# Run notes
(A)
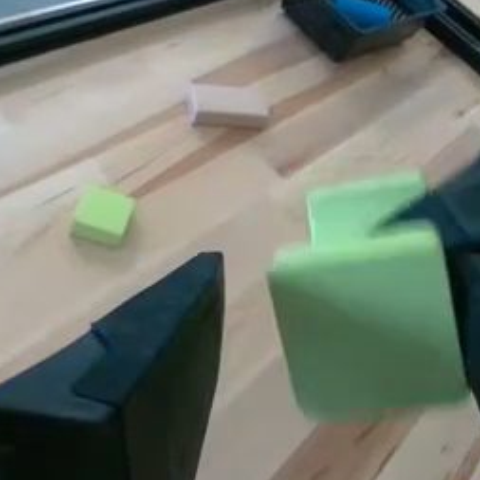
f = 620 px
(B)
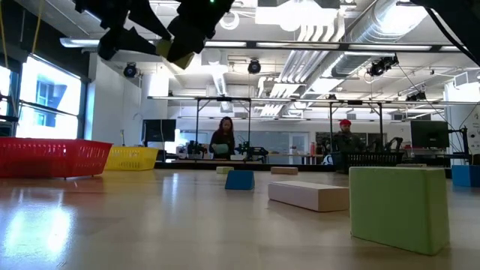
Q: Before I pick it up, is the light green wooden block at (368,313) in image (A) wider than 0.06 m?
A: nope
